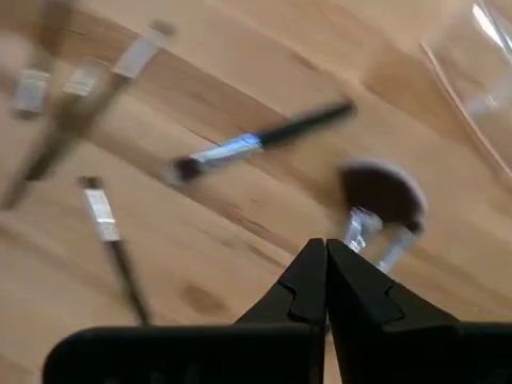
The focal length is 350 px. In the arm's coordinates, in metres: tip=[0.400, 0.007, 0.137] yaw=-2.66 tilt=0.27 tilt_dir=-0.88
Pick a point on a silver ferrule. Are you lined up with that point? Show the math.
Silver ferrule: pixel (239, 147)
Going straight down, the gripper lands at: (322, 200)
Offset right in the picture ≈ -0.059 m
Offset up in the picture ≈ 0.038 m
Picture right, in the arm's axes = (cos(yaw), sin(yaw)) = (cos(-2.66), sin(-2.66)) = (-0.886, -0.463)
Picture up, in the arm's axes = (-sin(yaw), cos(yaw)) = (0.463, -0.886)
Move = offset right * picture right + offset up * picture up = -0.059 * (-0.886, -0.463) + 0.038 * (0.463, -0.886) = (0.070, -0.006) m
New position = tip + move = (0.400, 0.007) + (0.070, -0.006) = (0.470, 0.001) m
Distance to move = sqrt(0.070^2 + (-0.006)^2) = 0.070 m
Lined up (within 0.02 m)? 0.070 >= 0.02, so no
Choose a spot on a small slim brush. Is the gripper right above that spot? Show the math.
Small slim brush: pixel (191, 165)
Going straight down, the gripper lands at: (322, 200)
Offset right in the picture ≈ -0.093 m
Offset up in the picture ≈ 0.025 m
Picture right, in the arm's axes = (cos(yaw), sin(yaw)) = (cos(-2.66), sin(-2.66)) = (-0.886, -0.463)
Picture up, in the arm's axes = (-sin(yaw), cos(yaw)) = (0.463, -0.886)
Move = offset right * picture right + offset up * picture up = -0.093 * (-0.886, -0.463) + 0.025 * (0.463, -0.886) = (0.094, 0.021) m
New position = tip + move = (0.400, 0.007) + (0.094, 0.021) = (0.494, 0.028) m
Distance to move = sqrt(0.094^2 + 0.021^2) = 0.096 m
Lined up (within 0.02 m)? 0.096 >= 0.02, so no
